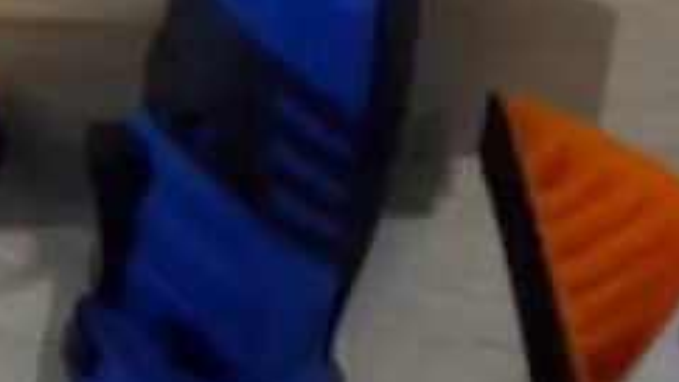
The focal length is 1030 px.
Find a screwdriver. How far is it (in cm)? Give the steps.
Position in the image: (251, 153)
Endpoints: (93, 175), (372, 240)
Size in the image = sqrt((372 - 93)^2 + (240 - 175)^2) = 286 px
Physical size ≈ 5.2 cm
Distance = focal length * physical size / size in the image = 1030 * 5.2 / 286 = 18.7 cm
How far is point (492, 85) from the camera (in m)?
0.208
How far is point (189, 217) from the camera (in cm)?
17.9
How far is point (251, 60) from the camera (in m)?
0.167
